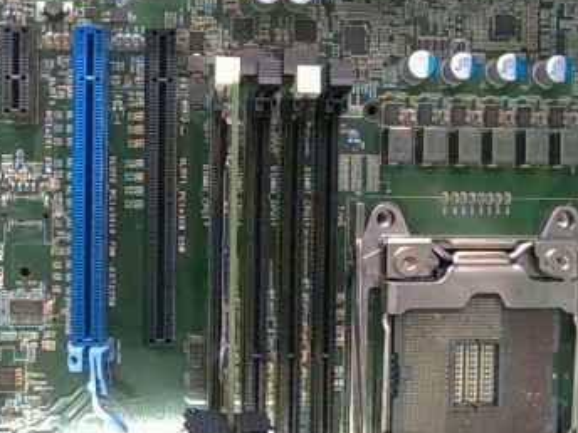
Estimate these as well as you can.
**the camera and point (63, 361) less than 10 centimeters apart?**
nope

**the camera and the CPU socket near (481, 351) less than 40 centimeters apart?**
yep

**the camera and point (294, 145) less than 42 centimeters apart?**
yep

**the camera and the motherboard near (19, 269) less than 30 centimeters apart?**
yep

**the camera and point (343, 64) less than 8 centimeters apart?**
nope

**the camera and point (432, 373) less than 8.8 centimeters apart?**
nope

